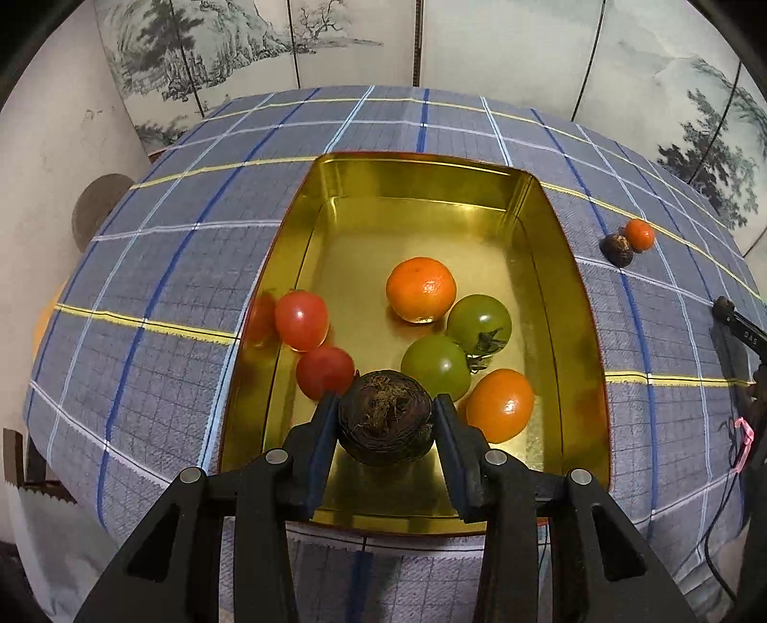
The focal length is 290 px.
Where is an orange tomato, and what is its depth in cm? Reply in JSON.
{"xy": [500, 405], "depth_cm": 12.9}
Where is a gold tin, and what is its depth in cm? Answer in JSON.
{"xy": [422, 178], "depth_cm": 21.7}
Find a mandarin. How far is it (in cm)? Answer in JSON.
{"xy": [421, 289], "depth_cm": 15.9}
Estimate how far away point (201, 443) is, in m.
0.15
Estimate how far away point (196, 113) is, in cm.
86.1
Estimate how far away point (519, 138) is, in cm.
32.4
